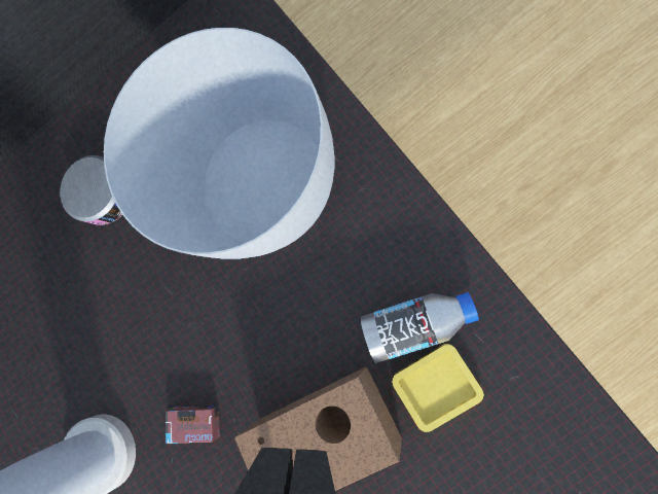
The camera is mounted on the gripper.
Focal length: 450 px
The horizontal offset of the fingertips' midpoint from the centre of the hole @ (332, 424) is 9.8 cm.
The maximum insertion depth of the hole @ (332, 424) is 6.3 cm.
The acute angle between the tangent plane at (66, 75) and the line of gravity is 0 degrees.
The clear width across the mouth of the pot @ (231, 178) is 20.6 cm.
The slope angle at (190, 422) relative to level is 0 degrees.
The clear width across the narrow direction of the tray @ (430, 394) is 5.3 cm.
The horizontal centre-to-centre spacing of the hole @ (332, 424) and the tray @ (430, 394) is 10.4 cm.
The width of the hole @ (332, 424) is 3.5 cm.
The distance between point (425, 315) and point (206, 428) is 27.9 cm.
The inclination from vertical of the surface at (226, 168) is 90 degrees.
